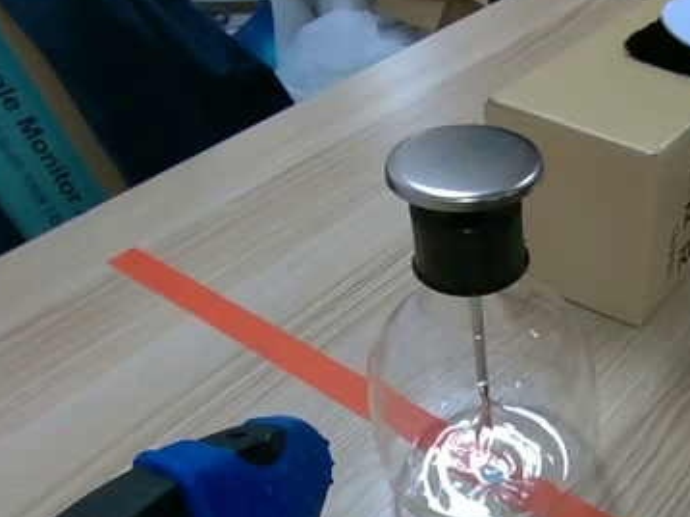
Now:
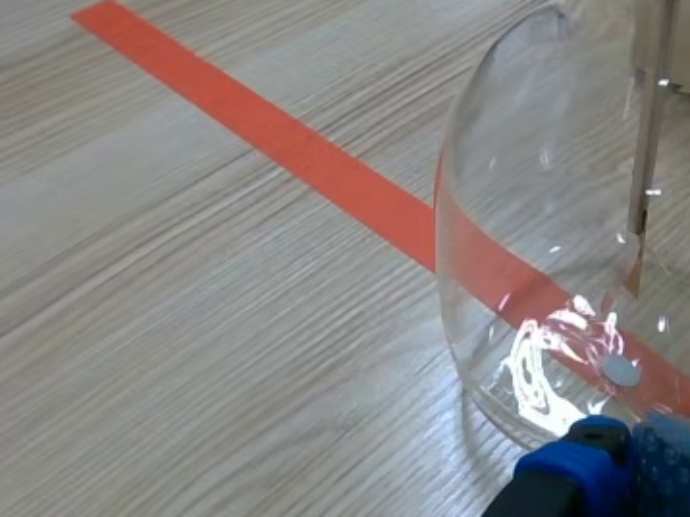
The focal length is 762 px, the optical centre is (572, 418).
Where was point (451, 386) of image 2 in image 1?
[387, 494]
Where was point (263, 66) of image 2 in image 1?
[248, 289]
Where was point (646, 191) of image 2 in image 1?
[475, 383]
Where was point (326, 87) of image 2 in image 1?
[293, 301]
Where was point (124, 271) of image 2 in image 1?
[170, 439]
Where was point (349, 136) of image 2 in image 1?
[313, 333]
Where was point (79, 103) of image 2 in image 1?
[124, 325]
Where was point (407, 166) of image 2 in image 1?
[352, 353]
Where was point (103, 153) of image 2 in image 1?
[145, 360]
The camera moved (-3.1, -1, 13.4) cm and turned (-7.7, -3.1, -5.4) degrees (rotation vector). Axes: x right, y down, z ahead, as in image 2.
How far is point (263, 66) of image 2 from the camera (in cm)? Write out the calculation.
Same point in image 1: (248, 289)
Lens distortion: small
Without the rotation = (248, 289) rotated by (7.7, 3.1, 5.4) degrees = (304, 156)
Disparity in y = 156 - 66 = 90 px
Pixels from centre = 156 - 418 = -262 px
Depth = (focal length * move down - pixels from centre * move ahead) / disparity = (762 * (-1) - (-262) * 13.4) / 90 = (-762 - (-3510.8)) / 90 = 2748.8 / 90 = 30.5 cm
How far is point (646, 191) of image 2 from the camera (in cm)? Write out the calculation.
Same point in image 1: (475, 383)
Lens distortion: small
Without the rotation = (475, 383) rotated by (7.7, 3.1, 5.4) degrees = (524, 273)
Disparity in x = 524 - 646 = -122 px
Pixels from centre = 524 - 572 = -48 px
Depth = (focal length * move right - pixels from centre * move ahead) / disparity = (762 * (-3.1) - (-48) * 13.4) / (-122) = (-2362.2 - (-643.2)) / (-122) = -1719 / (-122) = 14.1 cm
